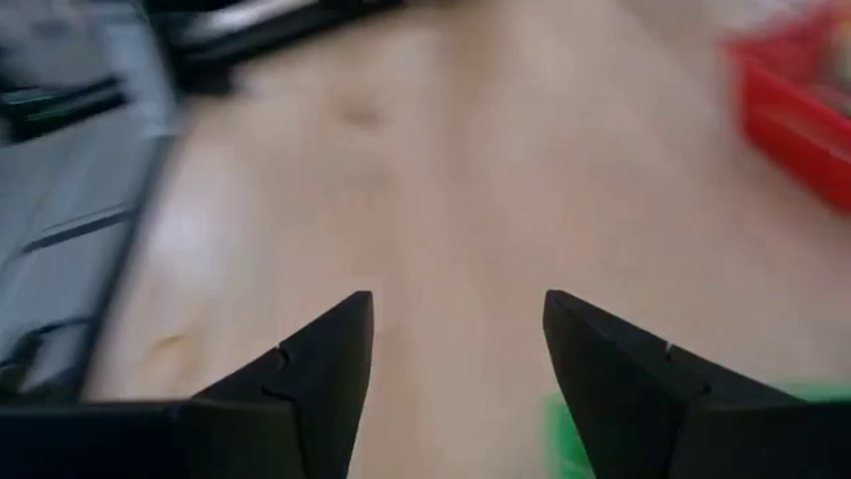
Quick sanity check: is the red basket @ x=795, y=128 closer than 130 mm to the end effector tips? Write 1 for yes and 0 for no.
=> 0
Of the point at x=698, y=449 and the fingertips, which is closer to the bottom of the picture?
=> the point at x=698, y=449
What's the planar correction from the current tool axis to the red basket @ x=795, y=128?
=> 188 mm right, then 31 mm up
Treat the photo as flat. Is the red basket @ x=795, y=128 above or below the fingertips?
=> above
